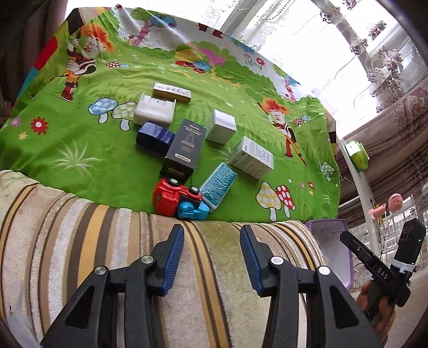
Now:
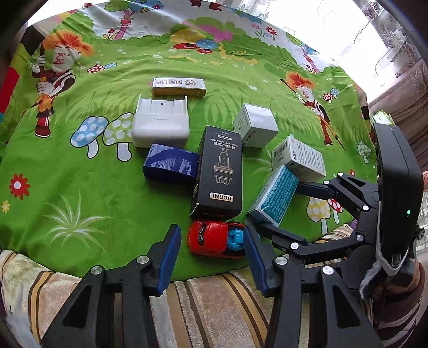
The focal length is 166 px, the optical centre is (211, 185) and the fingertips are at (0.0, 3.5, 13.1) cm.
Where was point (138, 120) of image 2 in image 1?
[140, 105]
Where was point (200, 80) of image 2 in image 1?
[188, 91]
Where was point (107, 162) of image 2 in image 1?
[112, 128]
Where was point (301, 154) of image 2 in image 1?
[252, 149]
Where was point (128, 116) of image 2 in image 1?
[132, 104]
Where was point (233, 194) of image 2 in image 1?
[190, 158]
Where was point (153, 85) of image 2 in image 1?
[154, 87]
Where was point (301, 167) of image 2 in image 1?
[250, 158]
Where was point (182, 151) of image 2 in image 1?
[165, 130]
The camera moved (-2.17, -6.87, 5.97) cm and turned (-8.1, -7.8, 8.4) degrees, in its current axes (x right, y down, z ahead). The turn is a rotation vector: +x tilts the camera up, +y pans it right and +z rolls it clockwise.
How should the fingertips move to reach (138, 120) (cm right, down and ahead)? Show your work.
Same point in image 1: (140, 105)
Lens distortion: too large to triangulate
Depth ≈ 15.1 cm
Right of the camera ≈ -7.6 cm
Down from the camera ≈ -6.8 cm
From the fingertips = (right, down, depth) - fingertips = (-7.6, -6.8, 15.1) - (0.0, 3.5, 13.1) = (-7.6, -10.3, 2.0) cm
Between the fingers? no
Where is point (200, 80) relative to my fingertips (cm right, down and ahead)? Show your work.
Same point in image 1: (188, 91)
Lens distortion: large, but it mostly cancels out here
Without the rotation = (188, 91) rotated by (8.1, 7.8, -8.4) degrees = (193, 62)
Disparity in y = 62 - 80 = -18 px
Pixels from centre = 62 - 185 = -123 px
Depth = (focal length × move down - pixels from centre × move ahead) / disparity = (166 × (-6.87) - (-123) × 5.97) / (-18) = (-1140.42 - (-734.31)) / (-18) = -406.11 / (-18) = 22.6 cm
Right of the camera ≈ -1.7 cm
Down from the camera ≈ -16.8 cm
From the fingertips = (right, down, depth) - fingertips = (-1.7, -16.8, 22.6) - (0.0, 3.5, 13.1) = (-1.7, -20.3, 9.5) cm
Between the fingers? no
